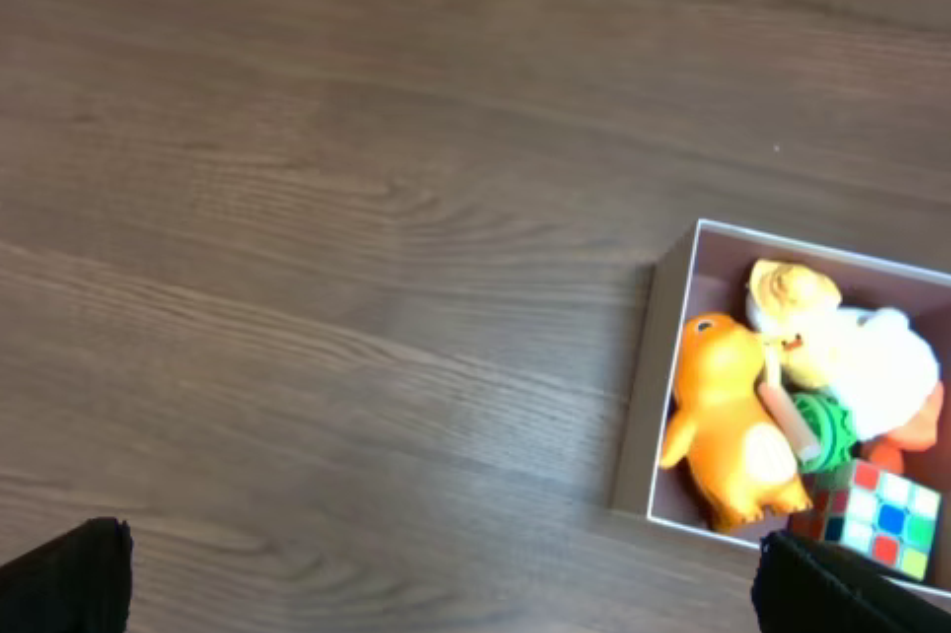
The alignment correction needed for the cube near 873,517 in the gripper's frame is 10.4 inches right and 8.2 inches down.
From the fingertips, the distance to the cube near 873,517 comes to 16.1 inches.
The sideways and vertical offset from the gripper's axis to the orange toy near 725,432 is 6.9 inches right and 6.6 inches down.
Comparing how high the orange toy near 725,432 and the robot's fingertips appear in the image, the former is higher.
